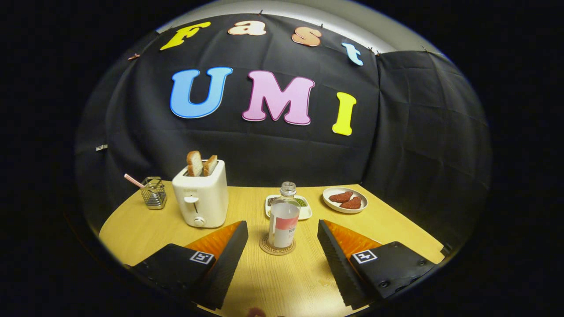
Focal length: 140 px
Of the spot at column 301, row 120 and the spot at column 333, row 139, the one in front from the camera's view is the spot at column 301, row 120.
The scene depth at the spot at column 199, row 227 is 0.307 m.
The scene depth at the spot at column 391, row 121 is 0.824 m.
distance from the spot at column 286, row 168 to the spot at column 231, row 171 is roughly 0.275 m
The scene depth at the spot at column 286, row 168 is 0.748 m.
The spot at column 181, row 90 is at a depth of 0.447 m.
The spot at column 231, row 171 sits 0.656 m from the camera.
